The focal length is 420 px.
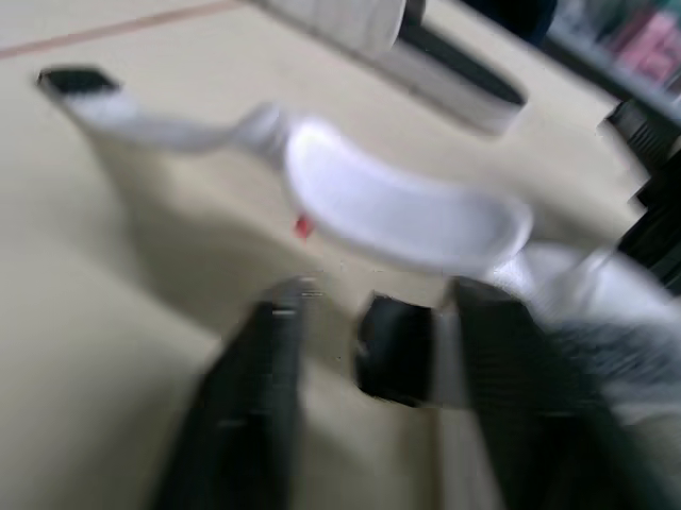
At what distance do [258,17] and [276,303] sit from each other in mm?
192

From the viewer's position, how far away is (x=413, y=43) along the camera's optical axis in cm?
24.6

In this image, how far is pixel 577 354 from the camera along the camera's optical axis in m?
0.081

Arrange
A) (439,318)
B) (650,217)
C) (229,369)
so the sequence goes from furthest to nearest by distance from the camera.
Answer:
(650,217) → (439,318) → (229,369)

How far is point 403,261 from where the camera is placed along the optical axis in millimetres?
90

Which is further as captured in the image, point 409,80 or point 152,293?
point 409,80

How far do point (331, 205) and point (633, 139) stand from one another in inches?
6.94

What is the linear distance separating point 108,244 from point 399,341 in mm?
71

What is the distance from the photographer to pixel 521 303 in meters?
0.083

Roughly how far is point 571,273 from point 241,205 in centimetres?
9.3

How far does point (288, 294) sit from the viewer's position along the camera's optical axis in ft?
0.272

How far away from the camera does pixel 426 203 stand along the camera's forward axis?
0.110 metres

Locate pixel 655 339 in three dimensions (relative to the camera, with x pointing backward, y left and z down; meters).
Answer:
(-0.088, -0.067, 0.018)

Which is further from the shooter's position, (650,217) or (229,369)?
(650,217)

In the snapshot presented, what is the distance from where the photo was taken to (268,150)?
0.104 m

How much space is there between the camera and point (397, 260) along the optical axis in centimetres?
9.0

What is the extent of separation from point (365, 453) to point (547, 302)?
5.5 cm

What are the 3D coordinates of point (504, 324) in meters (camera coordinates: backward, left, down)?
(-0.076, -0.030, 0.012)

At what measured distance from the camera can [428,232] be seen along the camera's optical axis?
10.0 centimetres

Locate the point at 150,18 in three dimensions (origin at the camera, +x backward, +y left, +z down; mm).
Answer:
(-170, 78, -98)

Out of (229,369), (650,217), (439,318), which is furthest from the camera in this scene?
(650,217)

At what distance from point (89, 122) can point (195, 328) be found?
0.232ft

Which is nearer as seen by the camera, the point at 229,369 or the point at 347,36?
the point at 229,369
